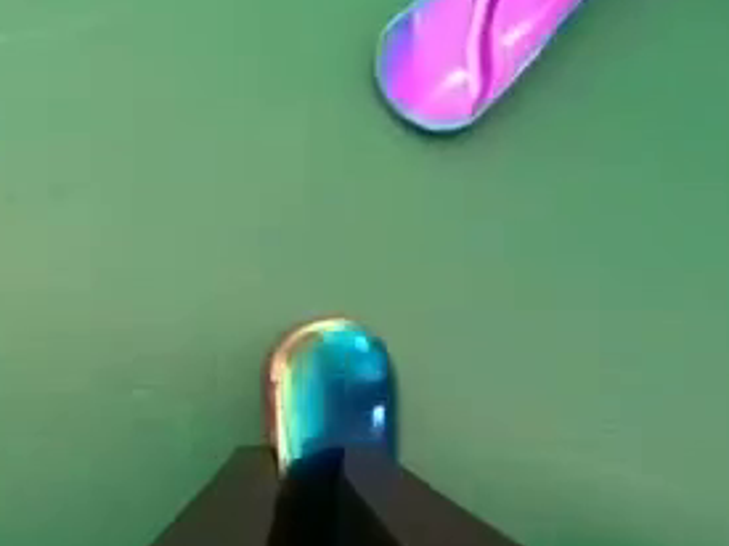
Q1. Please report the distance between the lens and the spot at <483, 316>. I need it in cm. Digits only.
A1. 12.5

Q2. What's the range from the camera to the spot at <550, 91>? I need it in cm. Digits only.
A2. 13.3

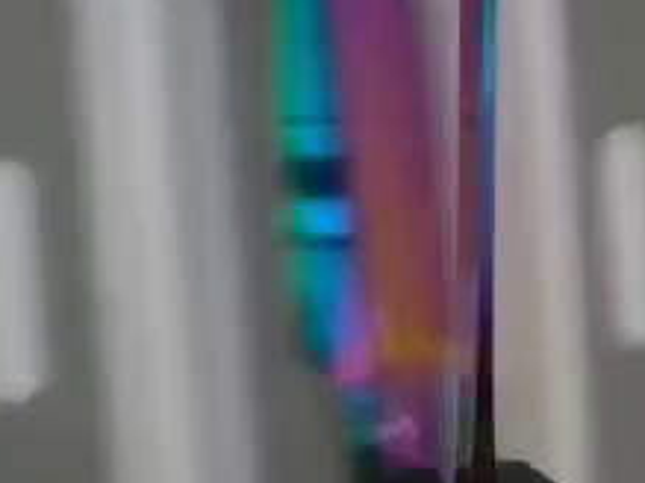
Q3. Please report the distance between the lens and the spot at <272, 98>. I need it in cm. Digits only.
A3. 16.2

Q4. What's the range from the camera to the spot at <328, 128>? I need it in cm. Digits only.
A4. 15.9

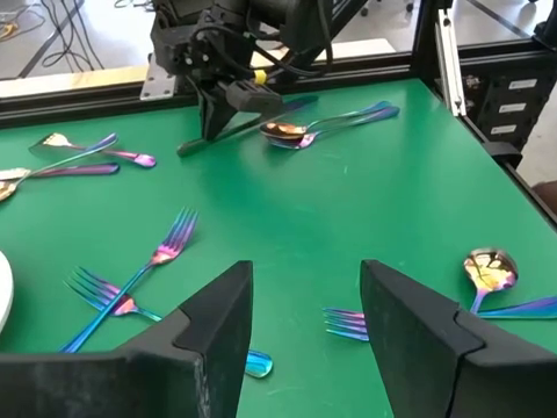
Q5. Please report the distance between the lens and the spot at <93, 201>. I need it in cm. Digits only.
A5. 44.8

Q6. What's the range from the camera to the spot at <318, 145>? I need it in cm. Digits only.
A6. 49.2

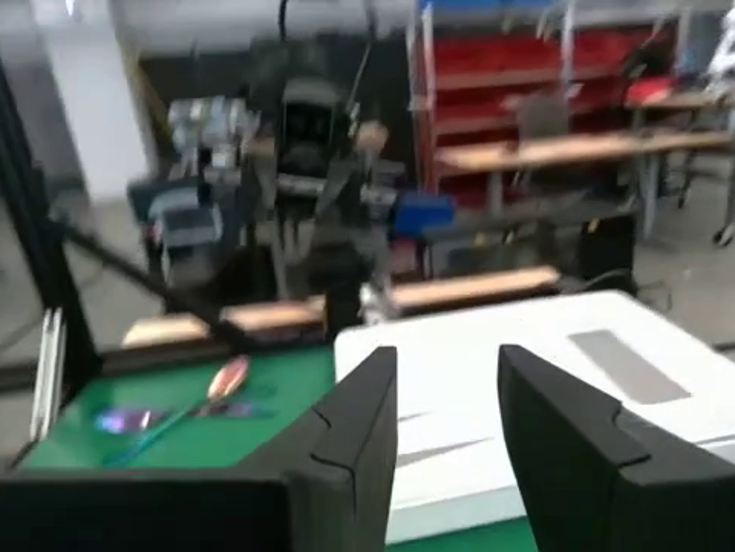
Q7. Please report the distance between the lens and the spot at <160, 71>. I need it in cm. Digits only.
A7. 374.4

Q8. What's the range from the camera to the spot at <662, 356>? I need it in cm. Digits only.
A8. 54.6

